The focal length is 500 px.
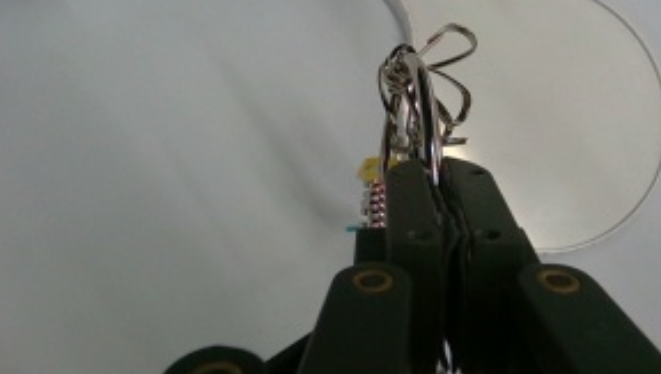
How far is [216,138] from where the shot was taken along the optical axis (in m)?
0.303

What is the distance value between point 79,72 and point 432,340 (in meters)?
0.293

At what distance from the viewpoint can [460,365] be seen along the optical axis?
0.082 metres

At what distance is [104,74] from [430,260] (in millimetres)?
281

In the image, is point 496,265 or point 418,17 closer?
point 496,265

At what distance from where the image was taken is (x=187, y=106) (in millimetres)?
304

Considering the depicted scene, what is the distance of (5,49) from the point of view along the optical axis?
1.011 feet

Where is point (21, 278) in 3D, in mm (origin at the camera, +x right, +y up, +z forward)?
(-170, -51, 300)

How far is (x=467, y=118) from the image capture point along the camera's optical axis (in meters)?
0.288

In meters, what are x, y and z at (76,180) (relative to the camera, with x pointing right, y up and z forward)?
(-0.143, 0.004, 0.303)

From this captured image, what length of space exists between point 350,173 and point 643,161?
181 mm

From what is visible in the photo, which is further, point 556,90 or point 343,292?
point 556,90

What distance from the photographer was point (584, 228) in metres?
0.283

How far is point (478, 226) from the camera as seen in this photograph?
0.084 meters

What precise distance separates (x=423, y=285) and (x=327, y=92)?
23.5 centimetres

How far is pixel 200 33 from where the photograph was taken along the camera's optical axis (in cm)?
30.7

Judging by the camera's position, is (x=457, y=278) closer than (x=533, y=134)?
Yes
